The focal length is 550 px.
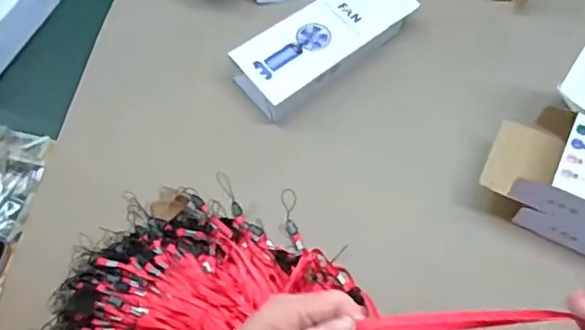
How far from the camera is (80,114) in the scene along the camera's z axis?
717mm

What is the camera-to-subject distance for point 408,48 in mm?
731

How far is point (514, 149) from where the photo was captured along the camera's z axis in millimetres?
610

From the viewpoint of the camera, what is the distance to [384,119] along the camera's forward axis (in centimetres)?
72.6

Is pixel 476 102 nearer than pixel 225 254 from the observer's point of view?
No

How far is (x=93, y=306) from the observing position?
57.9 cm

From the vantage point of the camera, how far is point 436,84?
72.1 cm

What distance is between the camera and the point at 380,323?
356mm

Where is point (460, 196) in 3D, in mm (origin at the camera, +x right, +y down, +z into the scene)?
(217, 41, 702)

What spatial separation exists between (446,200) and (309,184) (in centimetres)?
17.9

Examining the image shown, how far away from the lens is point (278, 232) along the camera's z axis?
65.6 centimetres

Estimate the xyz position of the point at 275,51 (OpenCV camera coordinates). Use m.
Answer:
(-0.021, -0.145, 0.702)

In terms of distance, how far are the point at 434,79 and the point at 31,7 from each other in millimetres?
574

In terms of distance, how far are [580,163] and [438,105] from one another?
20.1cm

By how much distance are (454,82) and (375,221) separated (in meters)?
0.211

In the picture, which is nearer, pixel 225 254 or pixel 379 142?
pixel 225 254

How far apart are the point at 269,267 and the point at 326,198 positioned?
0.464ft

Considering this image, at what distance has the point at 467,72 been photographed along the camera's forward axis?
2.346ft

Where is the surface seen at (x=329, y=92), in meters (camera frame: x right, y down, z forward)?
(0.050, -0.097, 0.727)

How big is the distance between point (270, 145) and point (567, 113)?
1.161 ft
